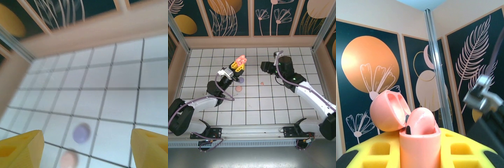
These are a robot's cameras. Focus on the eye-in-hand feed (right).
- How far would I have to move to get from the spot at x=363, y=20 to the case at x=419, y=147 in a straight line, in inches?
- Around 26.9 in, point to point.
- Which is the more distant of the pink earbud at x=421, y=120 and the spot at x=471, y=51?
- The spot at x=471, y=51, by depth.
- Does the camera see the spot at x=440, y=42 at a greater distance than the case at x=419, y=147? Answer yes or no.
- Yes.
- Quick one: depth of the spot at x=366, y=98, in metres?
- 0.563 m, roughly.
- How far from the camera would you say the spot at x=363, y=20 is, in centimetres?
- It's about 61.7 cm away.
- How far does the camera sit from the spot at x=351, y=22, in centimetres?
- Around 57.5 cm.
